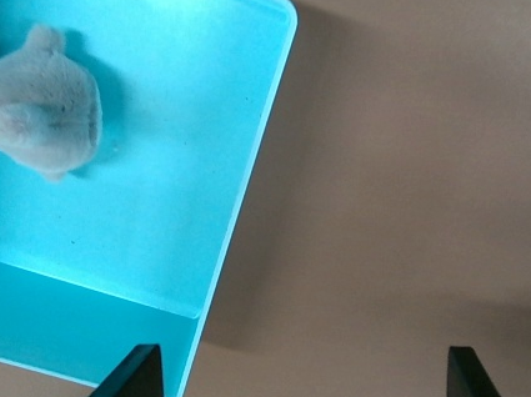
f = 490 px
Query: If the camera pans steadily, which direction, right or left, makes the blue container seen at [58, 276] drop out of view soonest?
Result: Right.
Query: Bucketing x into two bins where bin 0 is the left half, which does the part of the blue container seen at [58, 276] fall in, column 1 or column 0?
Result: Column 0.
